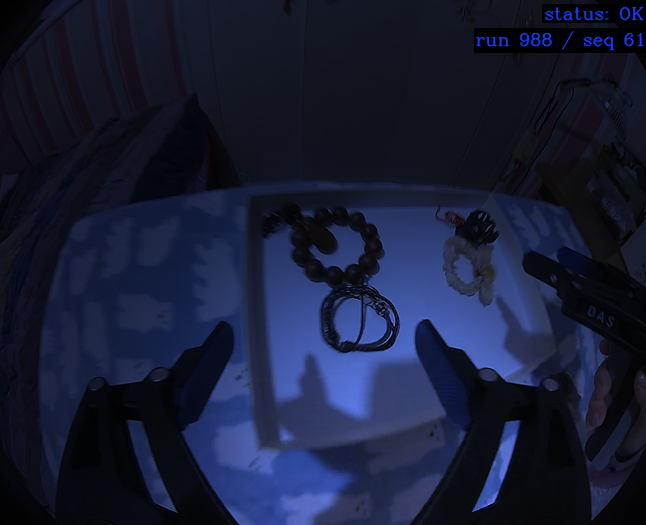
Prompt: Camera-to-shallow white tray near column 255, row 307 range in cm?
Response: 22 centimeters

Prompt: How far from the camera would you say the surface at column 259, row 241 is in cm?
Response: 26 centimeters

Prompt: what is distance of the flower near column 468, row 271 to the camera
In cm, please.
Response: 26 centimeters

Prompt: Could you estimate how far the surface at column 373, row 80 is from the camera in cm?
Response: 74 centimeters

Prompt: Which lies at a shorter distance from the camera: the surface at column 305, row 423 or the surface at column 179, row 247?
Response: the surface at column 305, row 423

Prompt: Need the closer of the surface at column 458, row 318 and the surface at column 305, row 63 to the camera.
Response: the surface at column 458, row 318

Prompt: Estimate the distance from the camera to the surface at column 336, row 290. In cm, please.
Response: 23 centimeters

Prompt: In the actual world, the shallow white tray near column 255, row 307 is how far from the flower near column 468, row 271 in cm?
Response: 24 centimeters

